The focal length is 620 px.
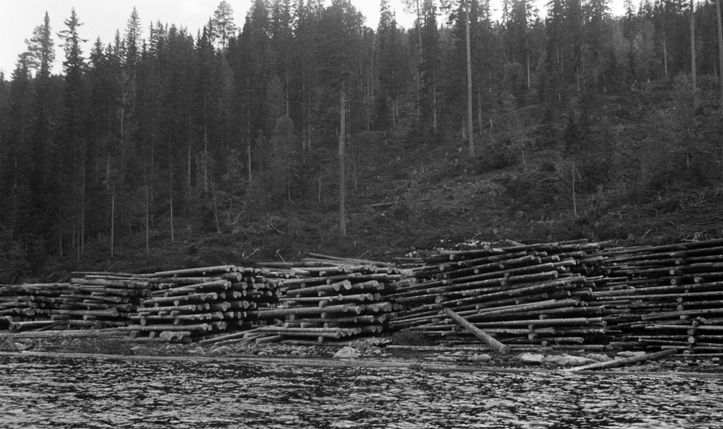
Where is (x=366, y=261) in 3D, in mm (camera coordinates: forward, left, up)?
(29891, -219, -2260)

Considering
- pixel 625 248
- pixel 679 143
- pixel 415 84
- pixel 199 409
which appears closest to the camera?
pixel 199 409

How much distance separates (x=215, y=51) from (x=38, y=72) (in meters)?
22.9

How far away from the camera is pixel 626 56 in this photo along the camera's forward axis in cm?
6056

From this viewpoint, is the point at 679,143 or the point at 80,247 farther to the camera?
the point at 80,247

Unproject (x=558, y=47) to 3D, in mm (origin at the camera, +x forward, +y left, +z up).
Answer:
(63188, -20130, 17047)

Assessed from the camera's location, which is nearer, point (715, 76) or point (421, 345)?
point (421, 345)

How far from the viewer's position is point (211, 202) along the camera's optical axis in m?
49.4

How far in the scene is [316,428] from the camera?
780 centimetres

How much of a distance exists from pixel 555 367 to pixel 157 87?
58.7 m

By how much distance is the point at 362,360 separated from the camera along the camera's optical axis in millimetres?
14961

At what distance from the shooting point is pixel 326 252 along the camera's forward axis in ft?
117

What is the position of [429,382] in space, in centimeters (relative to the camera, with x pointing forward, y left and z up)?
(1137, -126, -309)

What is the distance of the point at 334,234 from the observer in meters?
39.3

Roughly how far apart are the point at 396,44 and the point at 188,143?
28.6 meters

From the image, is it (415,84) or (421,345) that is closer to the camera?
(421,345)

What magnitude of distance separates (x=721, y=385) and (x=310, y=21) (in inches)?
2772

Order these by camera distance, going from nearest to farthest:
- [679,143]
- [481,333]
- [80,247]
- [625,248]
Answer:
1. [481,333]
2. [625,248]
3. [679,143]
4. [80,247]

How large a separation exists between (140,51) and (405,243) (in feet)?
189

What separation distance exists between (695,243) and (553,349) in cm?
442

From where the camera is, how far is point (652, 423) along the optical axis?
25.1ft

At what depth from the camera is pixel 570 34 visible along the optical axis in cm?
6166

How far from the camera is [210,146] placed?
55344 mm
